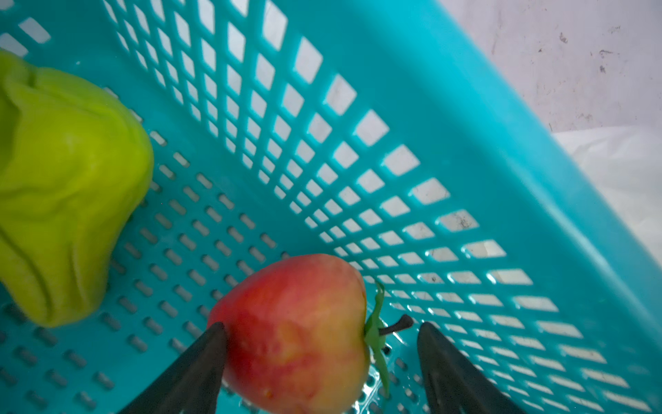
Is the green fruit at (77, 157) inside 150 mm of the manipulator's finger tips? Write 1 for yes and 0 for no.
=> 1
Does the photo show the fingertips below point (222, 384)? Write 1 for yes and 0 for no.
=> 0.
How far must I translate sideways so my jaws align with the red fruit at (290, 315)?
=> Estimate: 1.1 cm to the left.
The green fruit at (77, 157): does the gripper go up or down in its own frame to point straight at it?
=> The gripper should go up.
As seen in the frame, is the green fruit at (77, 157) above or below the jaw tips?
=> In the frame, the green fruit at (77, 157) is above the jaw tips.
